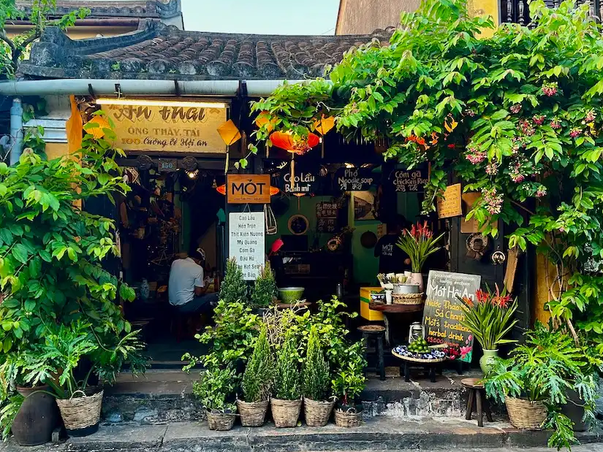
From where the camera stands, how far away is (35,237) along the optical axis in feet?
16.9

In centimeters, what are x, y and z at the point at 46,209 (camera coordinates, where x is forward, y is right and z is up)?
(487, -269, 17)

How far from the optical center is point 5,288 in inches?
207

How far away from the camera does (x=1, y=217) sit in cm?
489

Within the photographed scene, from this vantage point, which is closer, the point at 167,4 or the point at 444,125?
the point at 444,125

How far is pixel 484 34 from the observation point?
686 cm

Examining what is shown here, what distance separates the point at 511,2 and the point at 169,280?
714 centimetres

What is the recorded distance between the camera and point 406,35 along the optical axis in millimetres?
5171

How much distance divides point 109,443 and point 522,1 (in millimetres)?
7823

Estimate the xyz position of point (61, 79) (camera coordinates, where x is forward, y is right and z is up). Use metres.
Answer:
(5.92, -3.07, 1.88)

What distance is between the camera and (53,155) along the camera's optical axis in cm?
630

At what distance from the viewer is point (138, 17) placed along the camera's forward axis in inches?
451

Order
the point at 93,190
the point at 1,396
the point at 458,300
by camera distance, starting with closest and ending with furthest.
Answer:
the point at 1,396 → the point at 93,190 → the point at 458,300

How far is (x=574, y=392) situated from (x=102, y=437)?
5.26m

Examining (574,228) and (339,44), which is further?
(339,44)

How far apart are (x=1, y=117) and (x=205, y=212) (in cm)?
595

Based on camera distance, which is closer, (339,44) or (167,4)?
(339,44)

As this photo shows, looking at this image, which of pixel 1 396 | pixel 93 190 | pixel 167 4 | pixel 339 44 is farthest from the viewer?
pixel 167 4

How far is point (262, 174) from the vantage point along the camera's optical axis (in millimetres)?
6927

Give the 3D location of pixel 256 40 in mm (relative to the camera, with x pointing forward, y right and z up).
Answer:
(10014, -977, 3993)

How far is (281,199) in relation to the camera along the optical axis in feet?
42.5

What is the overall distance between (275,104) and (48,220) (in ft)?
9.58

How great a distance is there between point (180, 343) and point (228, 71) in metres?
5.00
